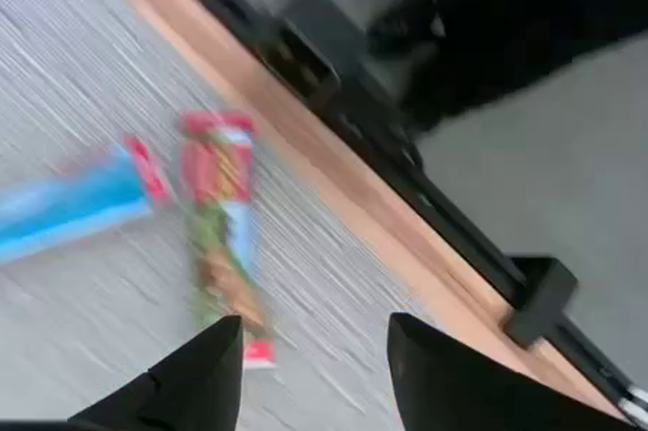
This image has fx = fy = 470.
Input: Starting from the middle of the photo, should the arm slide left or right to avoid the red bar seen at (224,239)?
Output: Right.
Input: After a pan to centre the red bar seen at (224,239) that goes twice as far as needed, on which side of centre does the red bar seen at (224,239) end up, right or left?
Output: Right.
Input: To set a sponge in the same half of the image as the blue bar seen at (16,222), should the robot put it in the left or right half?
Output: Left.
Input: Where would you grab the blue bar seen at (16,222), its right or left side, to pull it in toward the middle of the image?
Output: Right.
